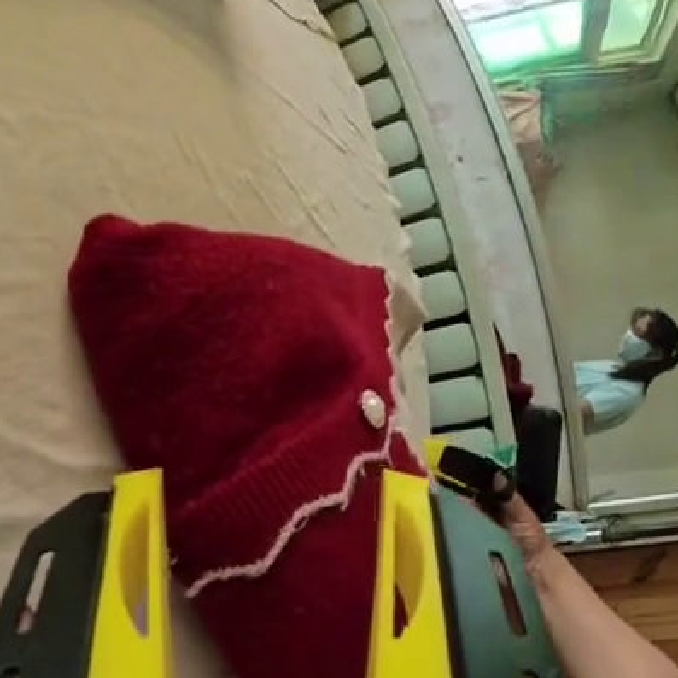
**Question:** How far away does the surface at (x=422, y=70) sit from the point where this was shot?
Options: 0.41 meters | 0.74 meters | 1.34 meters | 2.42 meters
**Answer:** 1.34 meters

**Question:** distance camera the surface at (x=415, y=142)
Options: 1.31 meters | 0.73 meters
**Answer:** 1.31 meters

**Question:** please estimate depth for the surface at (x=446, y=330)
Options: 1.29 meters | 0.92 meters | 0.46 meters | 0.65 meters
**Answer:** 1.29 meters

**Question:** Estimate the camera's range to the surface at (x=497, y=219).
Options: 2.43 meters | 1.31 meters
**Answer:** 1.31 meters

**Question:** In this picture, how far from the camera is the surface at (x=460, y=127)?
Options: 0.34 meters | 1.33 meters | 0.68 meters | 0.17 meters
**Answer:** 1.33 meters

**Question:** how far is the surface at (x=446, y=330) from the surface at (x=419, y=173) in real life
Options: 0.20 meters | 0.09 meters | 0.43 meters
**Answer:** 0.43 meters

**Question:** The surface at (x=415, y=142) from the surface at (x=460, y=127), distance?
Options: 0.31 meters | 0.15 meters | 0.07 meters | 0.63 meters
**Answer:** 0.15 meters

